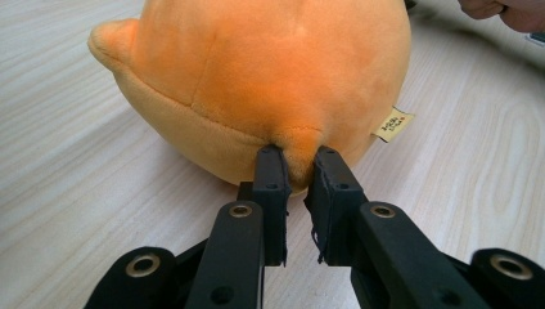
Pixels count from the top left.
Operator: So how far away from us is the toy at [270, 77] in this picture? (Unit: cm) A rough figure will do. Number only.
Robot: 9
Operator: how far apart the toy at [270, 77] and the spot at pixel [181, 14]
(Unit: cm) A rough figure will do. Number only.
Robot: 4
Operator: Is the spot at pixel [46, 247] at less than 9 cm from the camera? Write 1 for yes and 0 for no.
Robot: 0
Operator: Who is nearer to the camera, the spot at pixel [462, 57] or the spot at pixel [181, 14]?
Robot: spot at pixel [181, 14]
